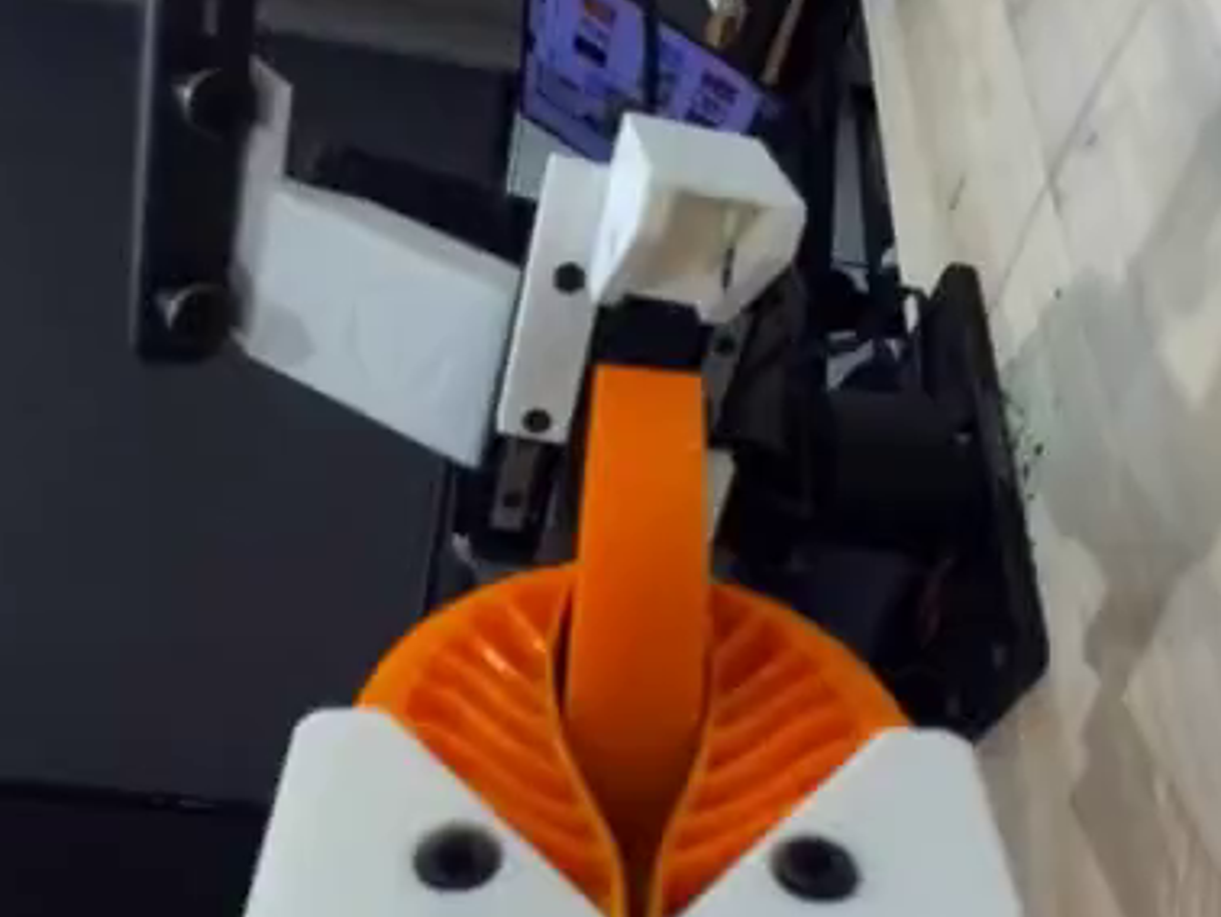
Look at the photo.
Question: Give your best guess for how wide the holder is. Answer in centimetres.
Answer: 4.5 cm

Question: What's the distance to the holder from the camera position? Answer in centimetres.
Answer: 25.3 cm

